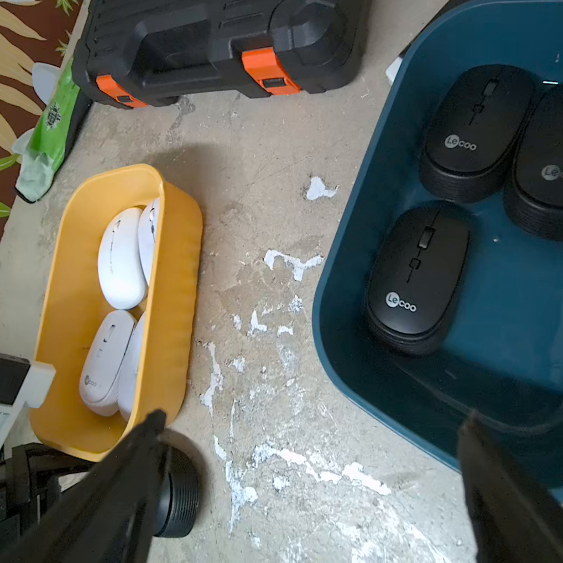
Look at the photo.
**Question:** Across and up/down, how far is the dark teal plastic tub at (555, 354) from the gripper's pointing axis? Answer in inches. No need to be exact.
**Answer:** Move the gripper 6 in to the right and 3 in down.

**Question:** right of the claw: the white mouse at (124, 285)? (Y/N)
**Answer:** N

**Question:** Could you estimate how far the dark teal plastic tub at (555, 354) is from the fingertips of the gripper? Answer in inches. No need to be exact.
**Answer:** Around 8 in, I'd say.

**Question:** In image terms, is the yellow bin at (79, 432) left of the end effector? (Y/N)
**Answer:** Y

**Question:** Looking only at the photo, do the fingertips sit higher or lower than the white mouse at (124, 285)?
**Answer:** In the photo, the fingertips appear lower than the white mouse at (124, 285).

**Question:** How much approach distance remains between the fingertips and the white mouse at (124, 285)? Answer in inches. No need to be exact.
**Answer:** Looks like 10 in.

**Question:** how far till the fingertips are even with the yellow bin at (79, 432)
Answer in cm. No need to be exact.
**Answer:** Estimated 17 cm.

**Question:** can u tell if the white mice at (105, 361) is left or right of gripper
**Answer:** Left, as far as I can tell.

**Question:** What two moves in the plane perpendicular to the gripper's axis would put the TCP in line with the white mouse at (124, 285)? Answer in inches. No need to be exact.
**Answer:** To line the gripper up with the white mouse at (124, 285) in its own frame, it should move 7 in to the left and 5 in down.

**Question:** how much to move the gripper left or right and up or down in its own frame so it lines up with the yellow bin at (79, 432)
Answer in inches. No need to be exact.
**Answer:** Aligning the claw with the yellow bin at (79, 432) in gripper coordinates takes 8 in to the left and 9 in down.

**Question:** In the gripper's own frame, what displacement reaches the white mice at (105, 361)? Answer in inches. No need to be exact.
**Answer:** Measured from the fingertips in the gripper frame, the white mice at (105, 361) lies 8 in to the left, 7 in down and 9 in forward.

